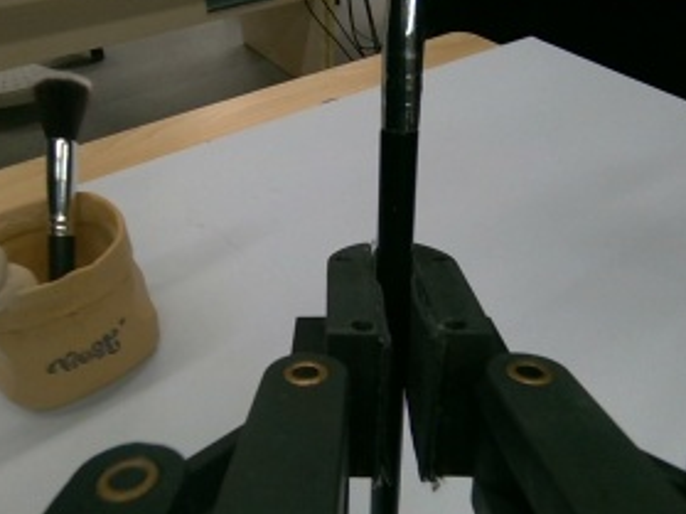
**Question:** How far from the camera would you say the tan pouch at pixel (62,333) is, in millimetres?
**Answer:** 231 millimetres

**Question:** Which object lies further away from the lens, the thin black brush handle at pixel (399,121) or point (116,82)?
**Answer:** point (116,82)

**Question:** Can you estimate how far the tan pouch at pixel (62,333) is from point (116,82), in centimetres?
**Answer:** 189.4 centimetres

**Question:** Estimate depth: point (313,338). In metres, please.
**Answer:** 0.090 metres

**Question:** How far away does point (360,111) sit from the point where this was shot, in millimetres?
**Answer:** 479 millimetres

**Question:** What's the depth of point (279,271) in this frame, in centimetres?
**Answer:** 33.1 centimetres

